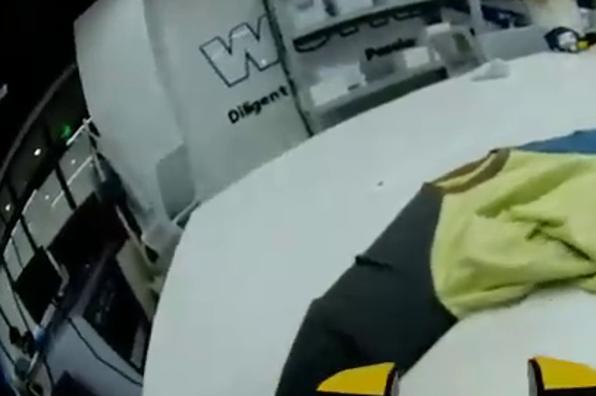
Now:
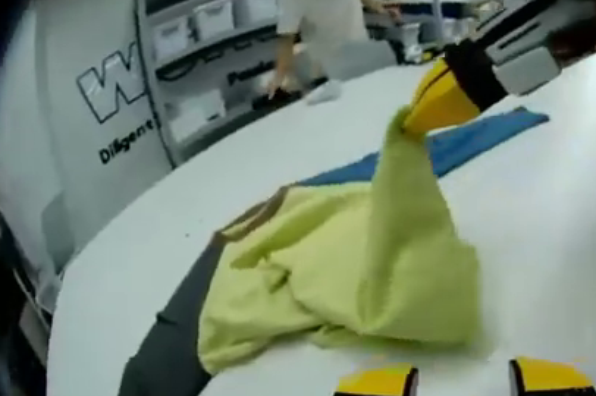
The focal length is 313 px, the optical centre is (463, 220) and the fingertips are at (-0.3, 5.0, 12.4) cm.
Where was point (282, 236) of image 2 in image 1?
[523, 192]
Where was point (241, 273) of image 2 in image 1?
[489, 221]
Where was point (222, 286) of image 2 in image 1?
[474, 231]
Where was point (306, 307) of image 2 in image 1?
[584, 253]
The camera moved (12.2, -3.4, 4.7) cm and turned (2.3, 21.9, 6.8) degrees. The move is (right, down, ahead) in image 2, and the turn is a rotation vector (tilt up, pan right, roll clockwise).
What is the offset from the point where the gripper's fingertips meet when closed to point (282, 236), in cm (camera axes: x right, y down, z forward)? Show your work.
Same point in image 1: (523, 192)
Lens distortion: too large to triangulate
Depth by eye: about 29.2 cm
Right of the camera: about -19.2 cm
Down from the camera: about 1.7 cm
Offset = (right, down, depth) - fingertips = (-19.2, 1.7, 29.2) - (-0.3, 5.0, 12.4) = (-18.9, -3.3, 16.8) cm
Would the fingertips close on that exact spot? no
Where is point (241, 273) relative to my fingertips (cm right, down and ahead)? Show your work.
Same point in image 1: (489, 221)
Lens distortion: too large to triangulate
Depth by eye: about 23.5 cm
Right of the camera: about -20.7 cm
Down from the camera: about 4.9 cm
Offset = (right, down, depth) - fingertips = (-20.7, 4.9, 23.5) - (-0.3, 5.0, 12.4) = (-20.4, -0.1, 11.1) cm
Would the fingertips close on that exact spot? no
